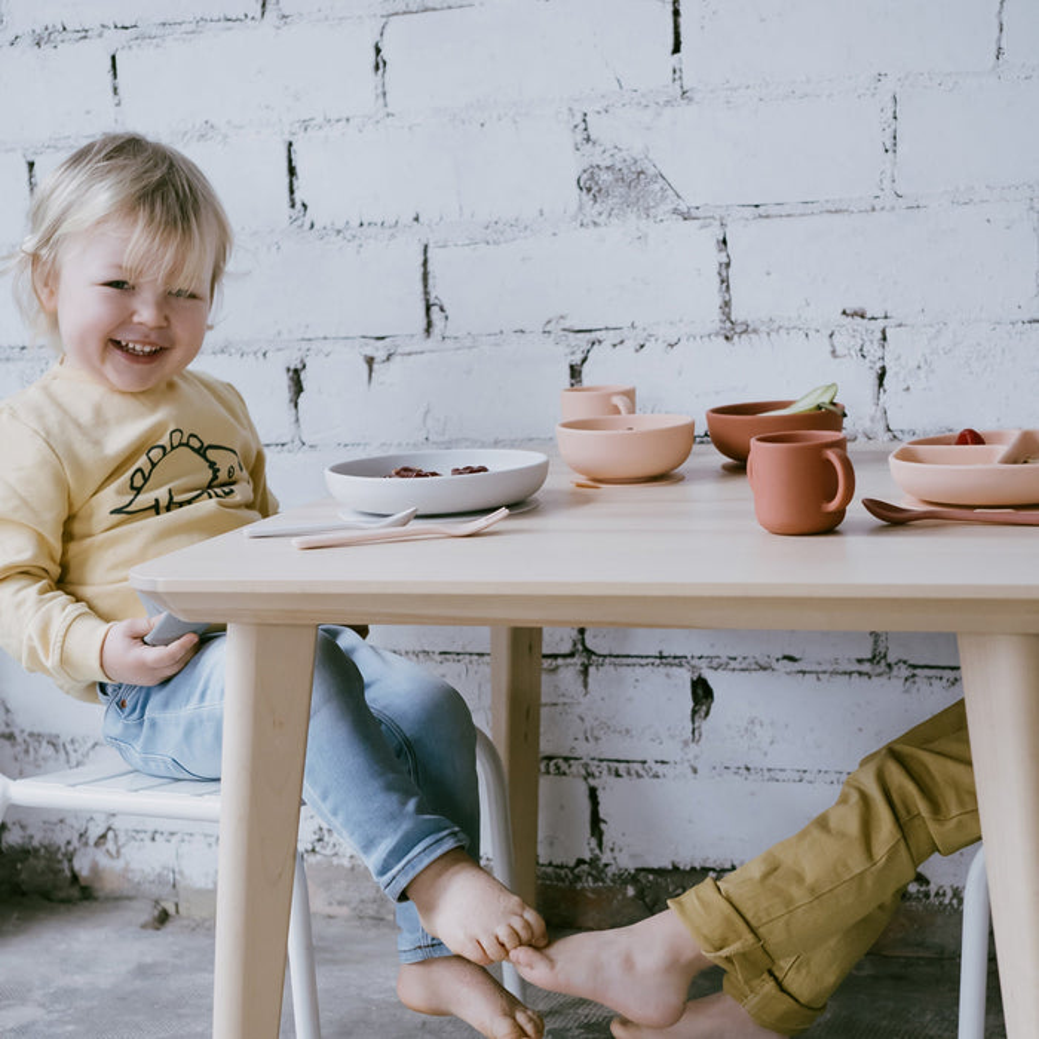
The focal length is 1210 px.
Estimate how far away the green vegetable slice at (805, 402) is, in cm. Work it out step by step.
Edges: (763, 413), (838, 404)
Physical size ≈ 7.4 cm
Apparent size = sqrt((838 - 763)^2 + (413 - 404)^2) = 76 px
Distance from the camera = focal length * physical size / apparent size = 1210 * 7.4 / 76 = 117.8 cm
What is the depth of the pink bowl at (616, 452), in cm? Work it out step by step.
Edges: (559, 451), (693, 443)
Physical size ≈ 12.3 cm
Apparent size = sqrt((693 - 559)^2 + (451 - 443)^2) = 134 px
Distance from the camera = focal length * physical size / apparent size = 1210 * 12.3 / 134 = 111.1 cm
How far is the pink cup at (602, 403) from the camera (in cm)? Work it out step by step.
Edges: (560, 404), (636, 401)
Physical size ≈ 8.1 cm
Apparent size = sqrt((636 - 560)^2 + (404 - 401)^2) = 76 px
Distance from the camera = focal length * physical size / apparent size = 1210 * 8.1 / 76 = 129.0 cm
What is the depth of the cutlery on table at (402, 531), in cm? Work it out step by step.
Edges: (296, 547), (508, 516)
Physical size ≈ 15.8 cm
Apparent size = sqrt((508 - 296)^2 + (547 - 516)^2) = 214 px
Distance from the camera = focal length * physical size / apparent size = 1210 * 15.8 / 214 = 89.3 cm
